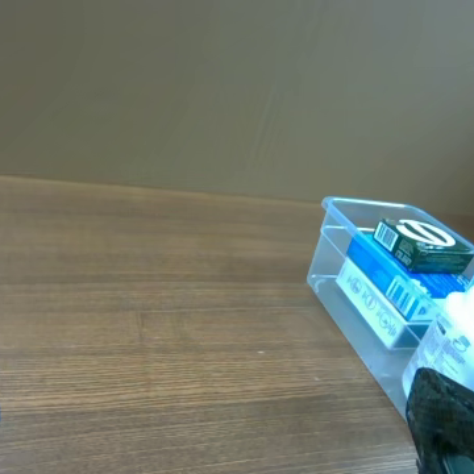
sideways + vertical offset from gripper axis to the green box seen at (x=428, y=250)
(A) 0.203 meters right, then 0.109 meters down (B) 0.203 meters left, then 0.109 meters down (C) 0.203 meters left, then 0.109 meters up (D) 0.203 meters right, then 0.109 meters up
A
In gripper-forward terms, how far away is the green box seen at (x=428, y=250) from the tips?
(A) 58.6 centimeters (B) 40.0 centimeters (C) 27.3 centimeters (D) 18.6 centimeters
C
